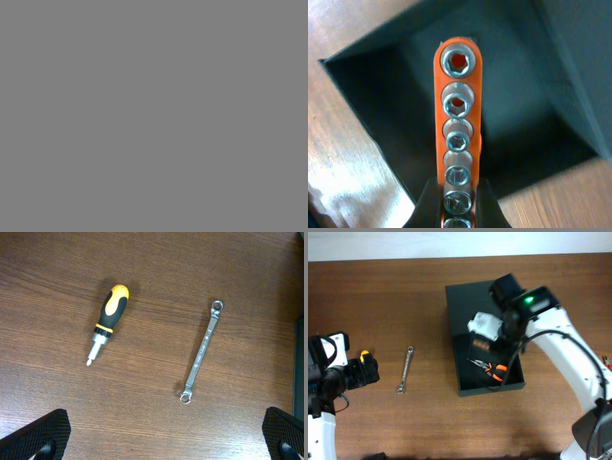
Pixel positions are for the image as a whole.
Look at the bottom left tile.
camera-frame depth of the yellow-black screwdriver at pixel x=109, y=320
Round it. It's roughly 28 centimetres from the lens.
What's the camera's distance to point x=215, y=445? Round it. Estimated at 31 centimetres.
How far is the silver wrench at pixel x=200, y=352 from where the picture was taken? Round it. Around 31 centimetres.
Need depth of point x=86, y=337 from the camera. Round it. I'd estimate 30 centimetres.
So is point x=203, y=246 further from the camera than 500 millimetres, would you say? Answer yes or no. no
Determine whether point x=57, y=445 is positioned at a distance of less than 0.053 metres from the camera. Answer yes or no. no
